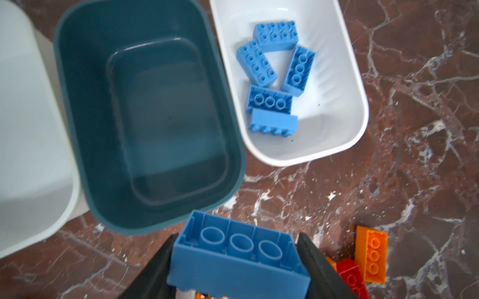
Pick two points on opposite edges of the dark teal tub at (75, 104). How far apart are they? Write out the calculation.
True span ≈ 16.5 cm
Opposite edges: (69, 128), (229, 88)
Span in the image = √((229 - 69)² + (128 - 88)²) = 165 px
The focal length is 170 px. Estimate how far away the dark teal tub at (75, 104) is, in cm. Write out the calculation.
Distance from the camera = focal length × true span / span in the image = 170 × 16.5 / 165 = 17.0 cm
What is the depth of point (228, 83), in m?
0.194
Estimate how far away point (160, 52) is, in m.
0.248
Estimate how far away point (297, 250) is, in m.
0.085
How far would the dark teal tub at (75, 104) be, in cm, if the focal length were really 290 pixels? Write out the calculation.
Distance from the camera = focal length × true span / span in the image = 290 × 16.5 / 165 = 29.0 cm
